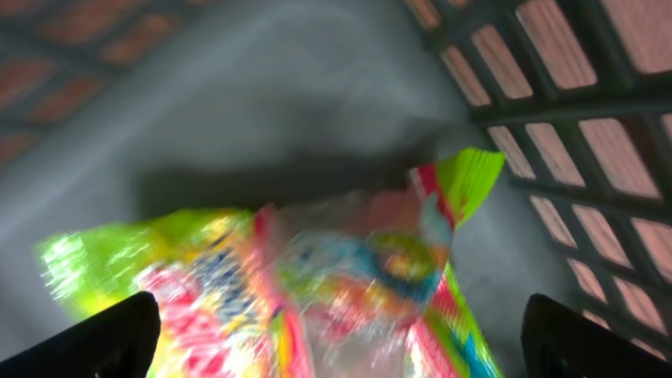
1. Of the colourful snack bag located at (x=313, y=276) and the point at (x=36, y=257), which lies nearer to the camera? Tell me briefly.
The colourful snack bag located at (x=313, y=276), I think.
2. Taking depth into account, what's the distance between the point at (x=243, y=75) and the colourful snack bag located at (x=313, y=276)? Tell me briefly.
I'd say 9.4 cm.
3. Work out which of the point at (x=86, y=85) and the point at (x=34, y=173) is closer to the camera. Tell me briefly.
The point at (x=86, y=85) is nearer.
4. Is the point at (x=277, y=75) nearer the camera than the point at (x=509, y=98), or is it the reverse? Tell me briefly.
Should be the point at (x=509, y=98).
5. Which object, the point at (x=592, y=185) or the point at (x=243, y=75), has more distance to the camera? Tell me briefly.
The point at (x=243, y=75) is more distant.
